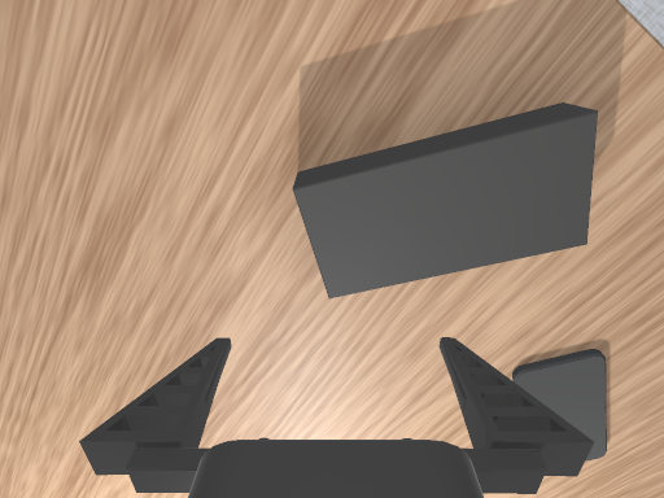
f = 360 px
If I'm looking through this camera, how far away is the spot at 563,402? 33.1 centimeters
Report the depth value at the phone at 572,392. 32.4 centimeters
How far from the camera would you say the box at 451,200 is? 20.9 centimeters
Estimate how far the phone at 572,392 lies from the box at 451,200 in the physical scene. 24.3 centimeters
